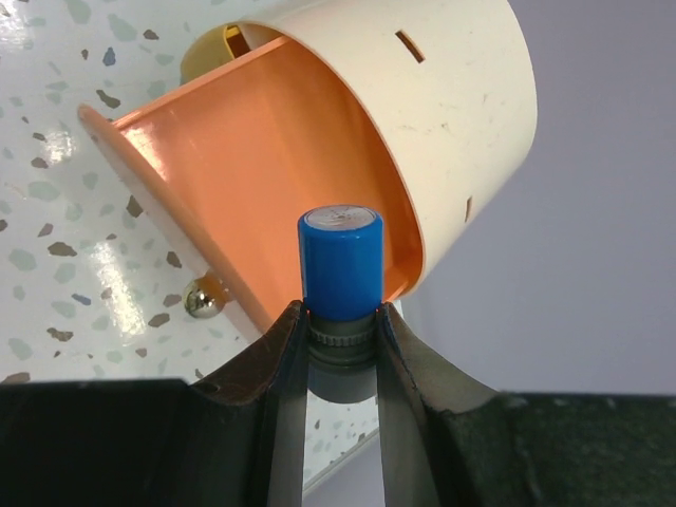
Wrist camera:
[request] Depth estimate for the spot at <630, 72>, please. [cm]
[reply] 32.4 centimeters
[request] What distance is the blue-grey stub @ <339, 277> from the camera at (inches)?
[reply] 4.8 inches
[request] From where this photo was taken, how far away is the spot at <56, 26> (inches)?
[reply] 12.9 inches
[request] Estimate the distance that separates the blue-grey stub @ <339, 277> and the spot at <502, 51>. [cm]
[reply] 24.2 centimeters
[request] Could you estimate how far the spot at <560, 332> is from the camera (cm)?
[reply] 45.4 centimeters
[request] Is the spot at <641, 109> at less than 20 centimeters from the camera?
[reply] nope
